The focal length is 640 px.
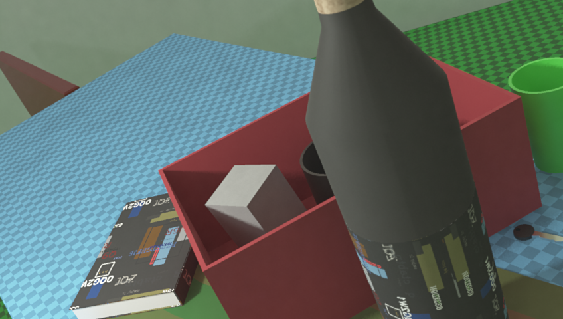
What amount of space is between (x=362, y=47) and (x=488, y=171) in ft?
0.86

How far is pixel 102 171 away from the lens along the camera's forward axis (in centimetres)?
101.7

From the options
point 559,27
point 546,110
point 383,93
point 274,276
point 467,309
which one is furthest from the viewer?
point 559,27

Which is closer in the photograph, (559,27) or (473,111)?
(473,111)

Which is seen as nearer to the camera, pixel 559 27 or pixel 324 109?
pixel 324 109

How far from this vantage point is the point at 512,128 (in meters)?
0.55

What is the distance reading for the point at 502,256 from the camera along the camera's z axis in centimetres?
56.4

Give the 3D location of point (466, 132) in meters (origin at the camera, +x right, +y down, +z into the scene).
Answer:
(0.154, -0.022, 0.531)

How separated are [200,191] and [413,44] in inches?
14.77

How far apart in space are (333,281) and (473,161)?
15.8 cm

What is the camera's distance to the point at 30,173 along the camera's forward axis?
1.12 m

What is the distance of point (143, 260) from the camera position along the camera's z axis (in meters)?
0.72

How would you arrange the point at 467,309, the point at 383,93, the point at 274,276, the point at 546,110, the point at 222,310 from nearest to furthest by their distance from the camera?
1. the point at 383,93
2. the point at 467,309
3. the point at 274,276
4. the point at 546,110
5. the point at 222,310

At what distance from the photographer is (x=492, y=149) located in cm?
54.8

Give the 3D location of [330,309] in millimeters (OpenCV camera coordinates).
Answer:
(42, 130, 554)

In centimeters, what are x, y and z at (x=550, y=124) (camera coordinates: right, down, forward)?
(25.0, -3.2, 59.3)

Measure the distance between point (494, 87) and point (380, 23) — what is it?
9.98 inches

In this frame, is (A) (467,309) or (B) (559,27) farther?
(B) (559,27)

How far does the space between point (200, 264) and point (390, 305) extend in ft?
0.51

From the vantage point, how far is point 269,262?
51.3 centimetres

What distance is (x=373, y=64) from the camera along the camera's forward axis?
13.59 inches

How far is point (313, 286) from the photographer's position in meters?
0.54

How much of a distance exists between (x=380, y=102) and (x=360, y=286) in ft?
0.83
